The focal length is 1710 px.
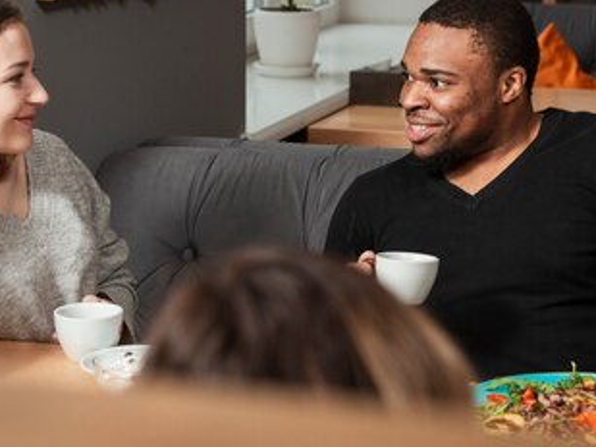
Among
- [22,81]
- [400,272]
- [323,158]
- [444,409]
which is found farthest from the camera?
[323,158]

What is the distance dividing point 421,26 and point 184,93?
3.65 ft

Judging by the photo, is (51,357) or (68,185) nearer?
(51,357)

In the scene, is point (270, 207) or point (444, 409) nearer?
point (444, 409)

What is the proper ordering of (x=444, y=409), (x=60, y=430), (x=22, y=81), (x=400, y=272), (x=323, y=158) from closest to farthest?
(x=60, y=430)
(x=444, y=409)
(x=400, y=272)
(x=22, y=81)
(x=323, y=158)

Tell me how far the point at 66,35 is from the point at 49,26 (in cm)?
7

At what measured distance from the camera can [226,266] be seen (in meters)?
0.75

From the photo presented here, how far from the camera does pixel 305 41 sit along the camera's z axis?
4.89 meters

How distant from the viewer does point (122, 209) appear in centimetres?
340

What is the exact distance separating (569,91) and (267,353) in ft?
13.1

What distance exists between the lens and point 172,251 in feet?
11.0

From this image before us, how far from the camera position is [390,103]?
456 centimetres

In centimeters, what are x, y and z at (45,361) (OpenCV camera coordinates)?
(-32, 17, 216)

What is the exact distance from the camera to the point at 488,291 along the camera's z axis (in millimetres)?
2615

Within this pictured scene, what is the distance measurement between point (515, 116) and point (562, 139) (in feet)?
0.31

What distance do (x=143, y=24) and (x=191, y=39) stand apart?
0.90 feet

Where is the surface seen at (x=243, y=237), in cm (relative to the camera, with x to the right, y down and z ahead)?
(-11, 3, 333)

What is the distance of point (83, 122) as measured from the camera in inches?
131

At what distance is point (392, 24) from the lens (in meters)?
6.38

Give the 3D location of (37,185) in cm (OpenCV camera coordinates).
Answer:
(-40, -6, 264)

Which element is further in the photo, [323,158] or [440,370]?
[323,158]

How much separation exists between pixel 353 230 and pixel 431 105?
236 mm

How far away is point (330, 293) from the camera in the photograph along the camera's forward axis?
73 centimetres
